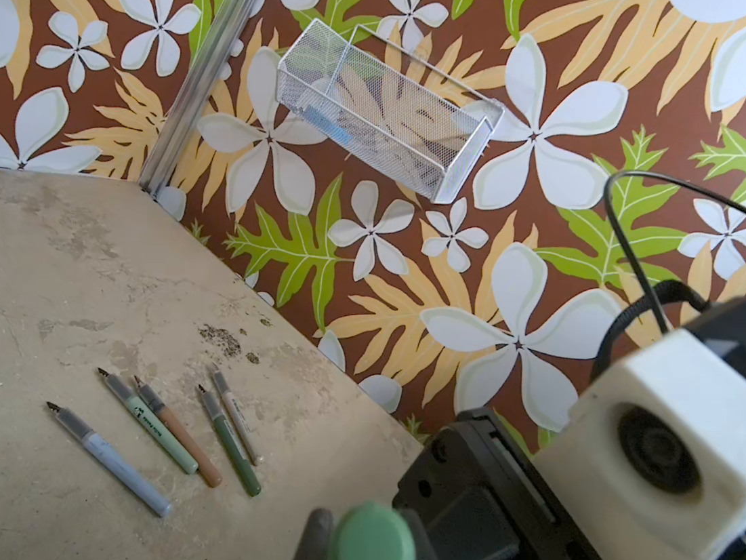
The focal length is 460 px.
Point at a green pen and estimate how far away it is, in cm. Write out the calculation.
Position in the image: (113, 380)
Endpoints: (106, 371), (194, 472)
Size in pixels = sqrt((194 - 106)^2 + (472 - 371)^2) = 134 px
Physical size: about 11.6 cm
Distance from the camera = focal length * physical size / size in pixels = 460 * 11.6 / 134 = 39.8 cm
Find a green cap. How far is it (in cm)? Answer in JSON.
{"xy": [370, 554], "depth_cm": 6.2}
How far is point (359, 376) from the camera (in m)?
0.761
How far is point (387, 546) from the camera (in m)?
0.063
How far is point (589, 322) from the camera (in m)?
0.633
